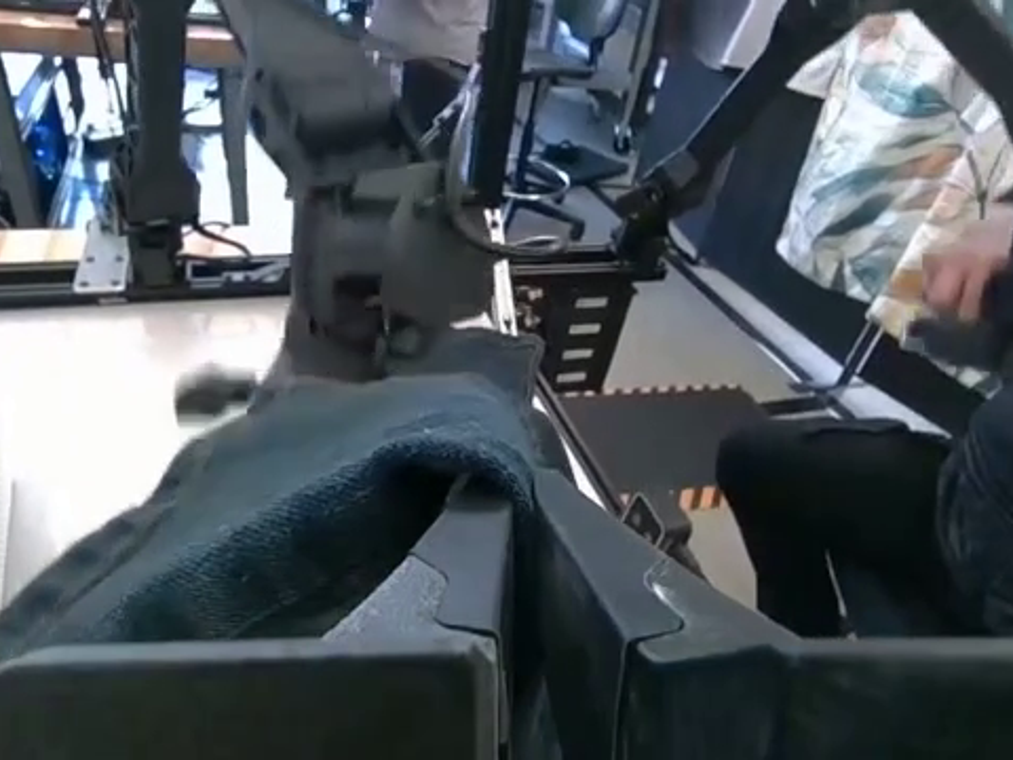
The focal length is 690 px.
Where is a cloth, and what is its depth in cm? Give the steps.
Position in the image: (887, 144)
Endpoints: (816, 135), (945, 176)
Size in pixels = √((945 − 816)² + (176 − 135)²) = 135 px
Actual size ≈ 38.2 cm
Depth = focal length × actual size / size in pixels = 690 × 38.2 / 135 = 195.2 cm
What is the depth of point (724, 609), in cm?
6.4
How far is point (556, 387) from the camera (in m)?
0.962
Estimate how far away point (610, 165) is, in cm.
329.1
